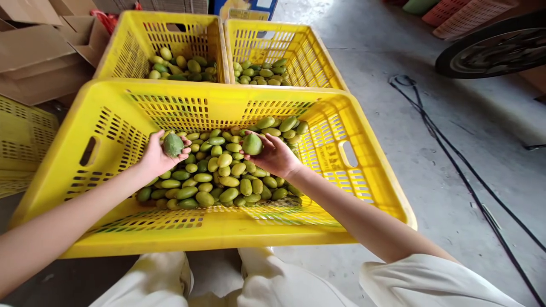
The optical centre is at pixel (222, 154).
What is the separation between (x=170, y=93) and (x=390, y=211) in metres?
0.559

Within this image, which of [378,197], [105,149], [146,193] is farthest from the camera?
[146,193]

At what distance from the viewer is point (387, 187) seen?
25.2 centimetres

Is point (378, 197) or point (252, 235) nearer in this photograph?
point (252, 235)

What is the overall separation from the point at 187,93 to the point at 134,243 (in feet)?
1.280

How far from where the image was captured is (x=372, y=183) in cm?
27.3

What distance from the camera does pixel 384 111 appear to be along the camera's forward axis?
0.728 metres

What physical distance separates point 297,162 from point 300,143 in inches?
11.54

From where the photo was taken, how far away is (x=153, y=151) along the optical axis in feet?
0.831

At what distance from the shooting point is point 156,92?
0.321 m

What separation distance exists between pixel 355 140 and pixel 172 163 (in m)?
0.422

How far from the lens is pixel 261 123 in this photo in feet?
1.396

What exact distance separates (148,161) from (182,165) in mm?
279

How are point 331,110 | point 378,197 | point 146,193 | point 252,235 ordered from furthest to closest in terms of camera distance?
point 146,193
point 331,110
point 378,197
point 252,235

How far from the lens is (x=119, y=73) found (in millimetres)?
416

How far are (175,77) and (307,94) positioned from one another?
501mm

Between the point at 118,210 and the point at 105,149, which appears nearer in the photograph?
the point at 105,149

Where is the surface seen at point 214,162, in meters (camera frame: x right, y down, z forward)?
(-0.027, 0.036, 0.424)

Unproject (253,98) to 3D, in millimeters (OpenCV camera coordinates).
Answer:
(78, -188, 339)

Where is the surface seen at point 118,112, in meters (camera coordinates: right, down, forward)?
(-0.284, -0.150, 0.360)

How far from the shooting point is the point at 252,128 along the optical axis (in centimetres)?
46.2

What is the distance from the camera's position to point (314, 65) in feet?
1.620

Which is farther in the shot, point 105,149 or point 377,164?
point 105,149
